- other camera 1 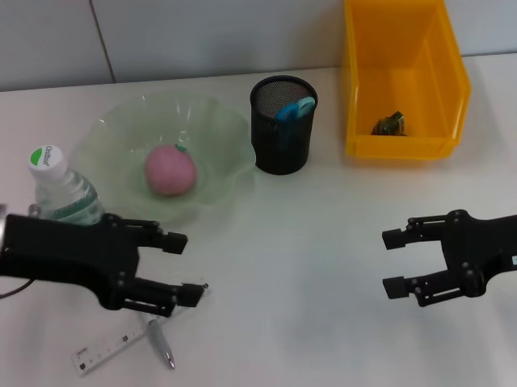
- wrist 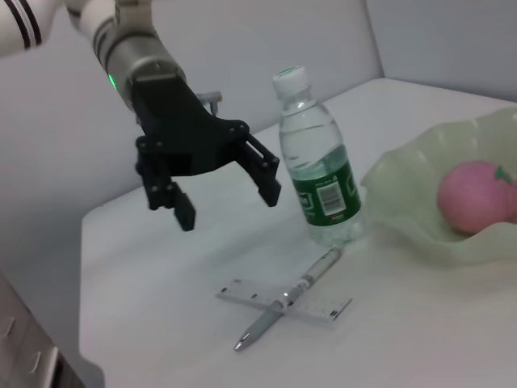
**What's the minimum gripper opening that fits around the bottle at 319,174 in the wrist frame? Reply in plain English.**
Measured across, the bottle at 319,174 in the wrist frame comes to 2.3 in.

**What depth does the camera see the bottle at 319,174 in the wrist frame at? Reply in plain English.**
The distance from the camera to the bottle at 319,174 in the wrist frame is 17.7 in.

